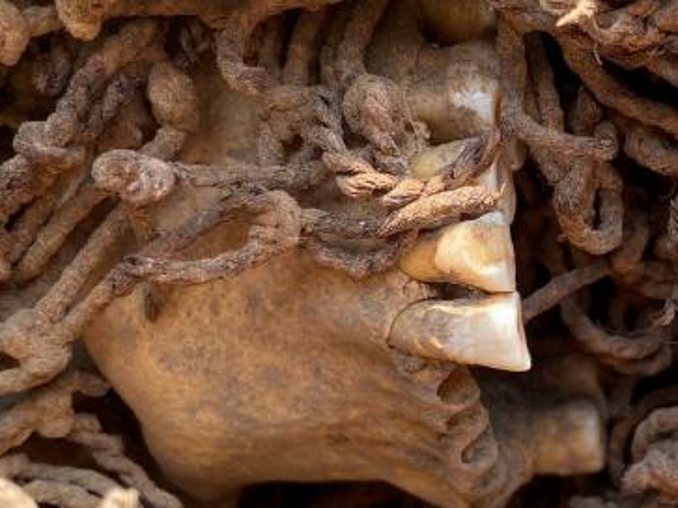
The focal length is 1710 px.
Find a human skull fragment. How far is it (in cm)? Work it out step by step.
Position in the image: (359, 335)
Opposite edges: (221, 495), (490, 17)
Span in the image = √((490 − 221)² + (495 − 17)²) = 548 px
Actual span ≈ 4.1 cm
Distance from the camera = focal length × actual span / span in the image = 1710 × 4.1 / 548 = 12.8 cm
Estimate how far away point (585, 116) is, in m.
0.126
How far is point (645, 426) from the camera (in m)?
0.138
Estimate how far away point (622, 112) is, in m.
0.126
